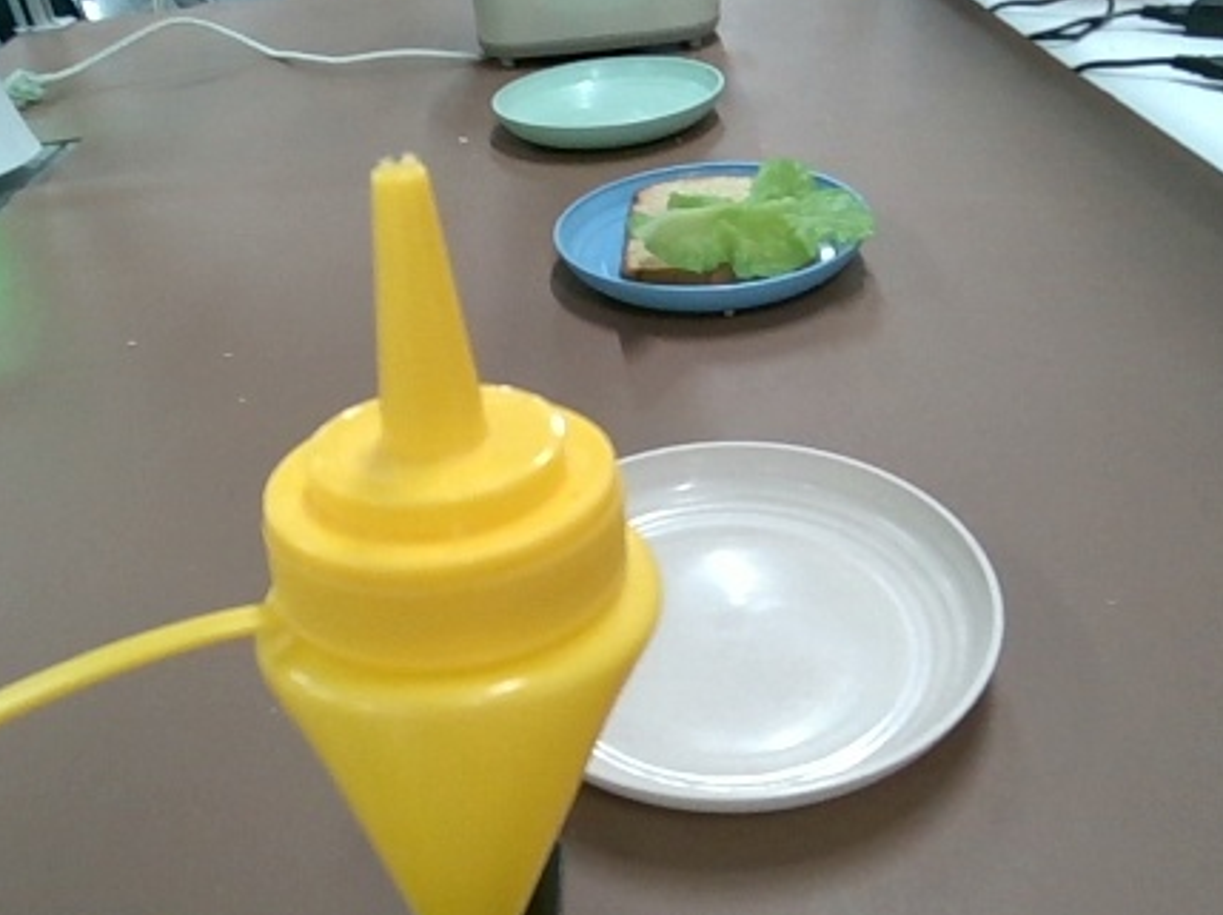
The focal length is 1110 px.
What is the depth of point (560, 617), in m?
0.108
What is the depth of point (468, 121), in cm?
100.2
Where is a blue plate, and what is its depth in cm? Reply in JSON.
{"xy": [591, 232], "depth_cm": 72.7}
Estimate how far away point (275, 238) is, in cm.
82.2
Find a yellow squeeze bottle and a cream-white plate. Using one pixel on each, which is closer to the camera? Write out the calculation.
Yellow squeeze bottle: pixel (466, 580), depth: about 10.2 cm
Cream-white plate: pixel (825, 642), depth: about 41.9 cm
Comparison: 10.2 < 41.9
Answer: yellow squeeze bottle
